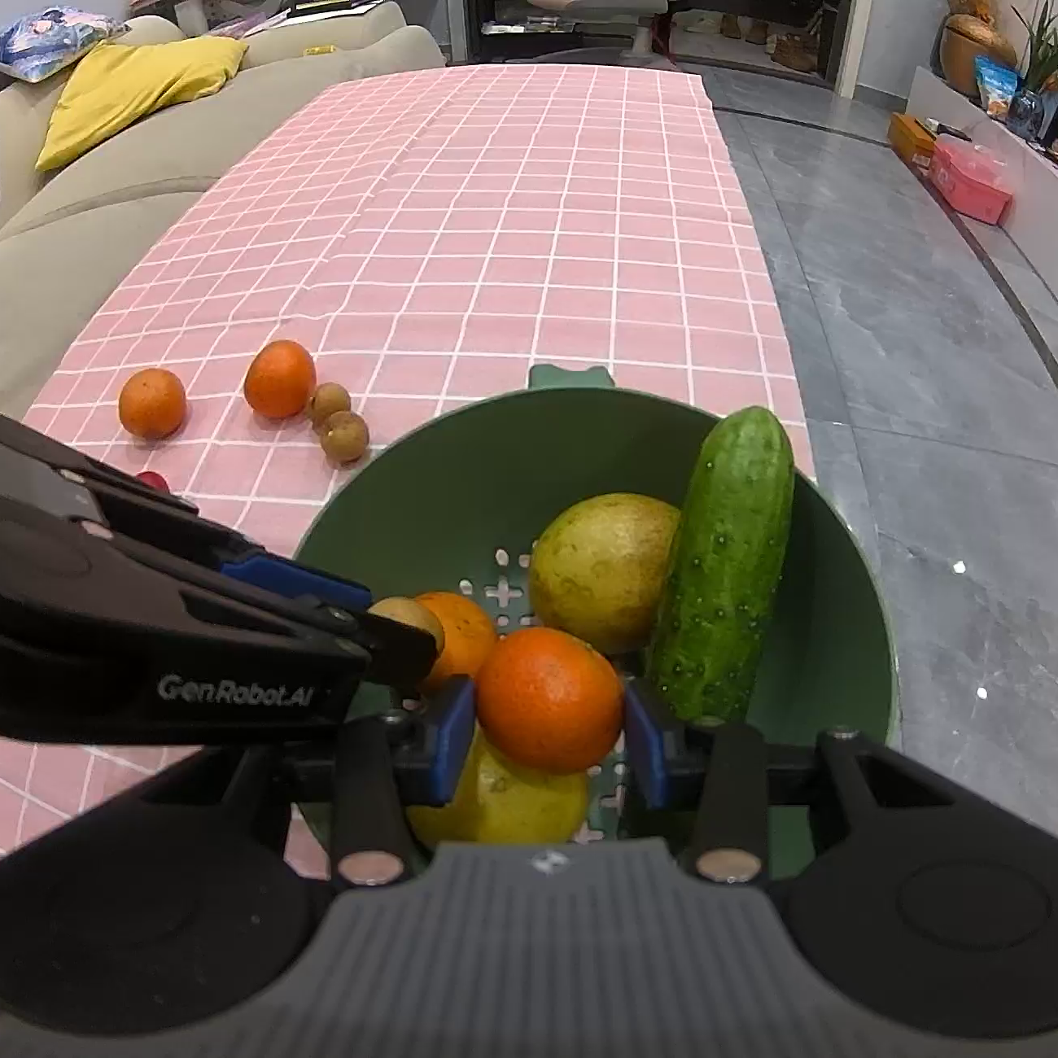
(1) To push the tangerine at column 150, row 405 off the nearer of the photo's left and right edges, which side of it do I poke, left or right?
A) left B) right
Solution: B
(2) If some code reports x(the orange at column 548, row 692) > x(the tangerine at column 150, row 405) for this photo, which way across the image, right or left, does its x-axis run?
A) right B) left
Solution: A
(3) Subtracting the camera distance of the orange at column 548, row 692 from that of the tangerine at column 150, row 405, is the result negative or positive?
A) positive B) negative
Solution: A
